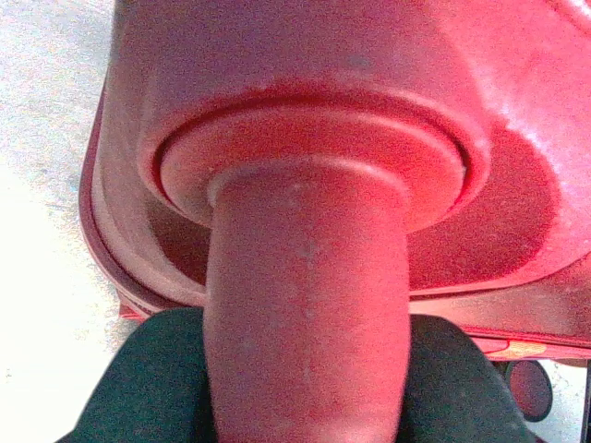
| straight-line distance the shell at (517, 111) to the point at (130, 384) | 3.1 inches |
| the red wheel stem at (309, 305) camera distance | 2.1 inches |
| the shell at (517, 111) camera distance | 2.2 inches |
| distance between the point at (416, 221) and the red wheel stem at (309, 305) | 1.2 inches |
